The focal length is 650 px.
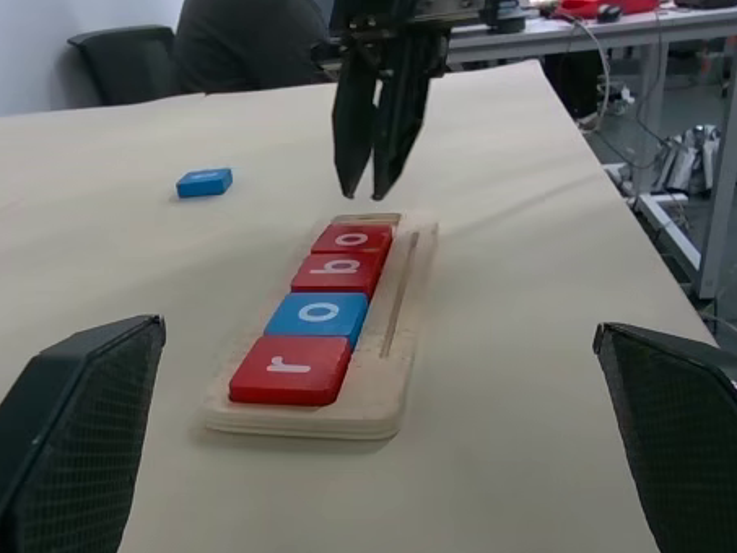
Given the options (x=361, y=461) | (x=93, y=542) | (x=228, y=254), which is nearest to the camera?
(x=93, y=542)

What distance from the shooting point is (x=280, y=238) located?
34.3cm

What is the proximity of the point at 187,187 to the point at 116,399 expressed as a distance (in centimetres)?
37.2

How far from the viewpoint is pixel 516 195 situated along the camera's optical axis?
369 mm

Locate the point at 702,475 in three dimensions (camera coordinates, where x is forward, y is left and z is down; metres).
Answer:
(0.074, -0.038, 0.023)

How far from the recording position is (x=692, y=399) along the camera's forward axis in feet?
0.25

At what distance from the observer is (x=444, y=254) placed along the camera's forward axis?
0.30 meters

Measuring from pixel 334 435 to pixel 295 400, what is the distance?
0.64 inches

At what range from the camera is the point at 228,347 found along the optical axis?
245mm

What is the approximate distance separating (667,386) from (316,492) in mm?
110

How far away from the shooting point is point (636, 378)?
92mm

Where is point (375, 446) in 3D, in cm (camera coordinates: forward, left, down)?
(18.3, -0.2, 4.9)

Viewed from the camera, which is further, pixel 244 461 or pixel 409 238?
pixel 409 238

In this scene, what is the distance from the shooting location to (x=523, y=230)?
12.74 inches

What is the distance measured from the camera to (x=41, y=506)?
0.195 ft

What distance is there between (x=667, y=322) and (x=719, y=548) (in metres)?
0.17

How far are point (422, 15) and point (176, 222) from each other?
0.639 ft

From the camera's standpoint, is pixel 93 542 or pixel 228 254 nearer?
pixel 93 542

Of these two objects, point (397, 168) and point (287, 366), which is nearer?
point (287, 366)

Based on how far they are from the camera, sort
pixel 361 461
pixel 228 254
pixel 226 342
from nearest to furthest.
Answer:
pixel 361 461 < pixel 226 342 < pixel 228 254

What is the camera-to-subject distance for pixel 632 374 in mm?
94

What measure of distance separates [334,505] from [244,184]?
322 mm

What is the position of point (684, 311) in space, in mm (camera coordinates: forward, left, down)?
(238, -115, 13)
